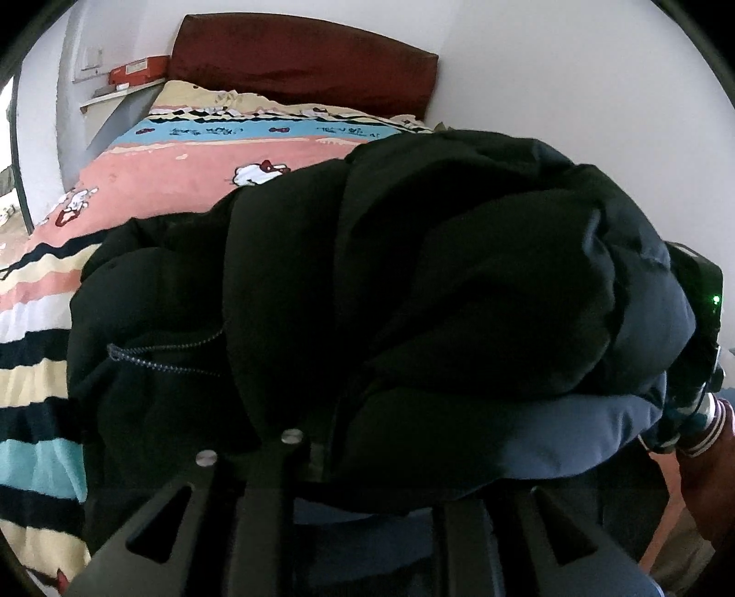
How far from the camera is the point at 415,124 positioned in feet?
4.190

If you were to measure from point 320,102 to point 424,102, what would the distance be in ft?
2.158

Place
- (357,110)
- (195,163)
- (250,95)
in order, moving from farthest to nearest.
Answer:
1. (357,110)
2. (250,95)
3. (195,163)

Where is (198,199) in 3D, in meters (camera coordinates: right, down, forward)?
(-0.279, -0.187, 0.391)

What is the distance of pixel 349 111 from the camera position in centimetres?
114.5

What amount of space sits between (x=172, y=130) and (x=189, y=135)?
11.1cm

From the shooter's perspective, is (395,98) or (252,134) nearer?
(252,134)

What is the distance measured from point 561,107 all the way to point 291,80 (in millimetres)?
1239

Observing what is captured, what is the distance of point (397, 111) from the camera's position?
4.413 feet

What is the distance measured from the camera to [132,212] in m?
0.310

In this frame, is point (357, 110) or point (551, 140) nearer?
point (551, 140)

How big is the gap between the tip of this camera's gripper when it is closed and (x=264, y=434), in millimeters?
52

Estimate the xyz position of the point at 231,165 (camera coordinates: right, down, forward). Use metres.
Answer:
(-0.291, -0.317, 0.514)

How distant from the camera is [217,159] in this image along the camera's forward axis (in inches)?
20.57

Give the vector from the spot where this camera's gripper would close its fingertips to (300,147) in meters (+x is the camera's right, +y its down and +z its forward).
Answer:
(-0.178, -0.492, 0.559)

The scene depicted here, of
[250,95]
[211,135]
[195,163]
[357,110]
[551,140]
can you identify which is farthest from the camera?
[357,110]

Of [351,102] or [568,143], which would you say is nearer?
[568,143]

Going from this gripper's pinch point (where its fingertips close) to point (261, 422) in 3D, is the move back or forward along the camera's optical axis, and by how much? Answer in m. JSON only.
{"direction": "back", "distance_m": 0.028}

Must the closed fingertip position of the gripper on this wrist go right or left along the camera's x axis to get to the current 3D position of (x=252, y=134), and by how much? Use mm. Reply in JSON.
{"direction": "left", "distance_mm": 357}

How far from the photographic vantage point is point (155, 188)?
1.234 feet

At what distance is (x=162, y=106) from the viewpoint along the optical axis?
0.745 metres

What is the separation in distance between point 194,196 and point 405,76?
4.918 ft

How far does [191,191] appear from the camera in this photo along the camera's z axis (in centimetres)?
40.0

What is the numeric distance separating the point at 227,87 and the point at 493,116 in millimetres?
1299

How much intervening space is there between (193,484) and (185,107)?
1348 mm

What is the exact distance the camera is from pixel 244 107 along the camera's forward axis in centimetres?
90.7

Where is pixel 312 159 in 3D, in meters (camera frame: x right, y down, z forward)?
(-0.132, -0.389, 0.648)
